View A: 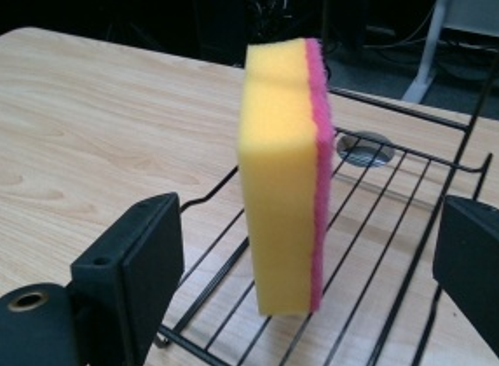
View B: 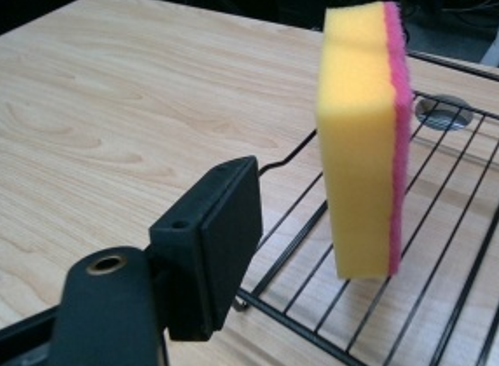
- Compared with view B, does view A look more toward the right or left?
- right
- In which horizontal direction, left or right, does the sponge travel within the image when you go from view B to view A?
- left
